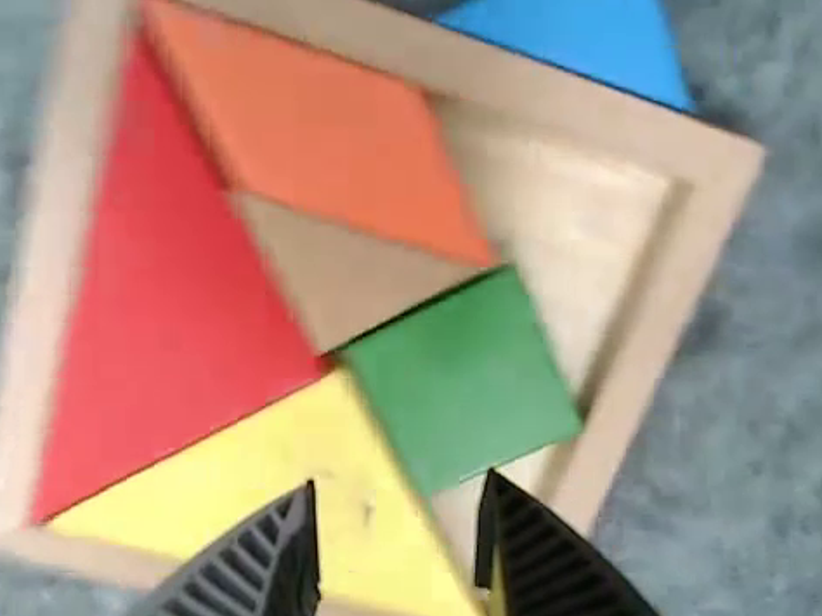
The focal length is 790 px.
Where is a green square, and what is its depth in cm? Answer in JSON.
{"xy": [465, 380], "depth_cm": 14.4}
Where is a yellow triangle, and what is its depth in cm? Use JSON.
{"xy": [345, 481], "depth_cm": 15.2}
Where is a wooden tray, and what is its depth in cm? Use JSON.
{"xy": [711, 202], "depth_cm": 12.8}
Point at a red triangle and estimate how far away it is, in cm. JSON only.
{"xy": [153, 321], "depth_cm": 14.1}
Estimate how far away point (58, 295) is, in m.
0.14
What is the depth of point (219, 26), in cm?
12.0
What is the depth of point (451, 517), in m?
0.16
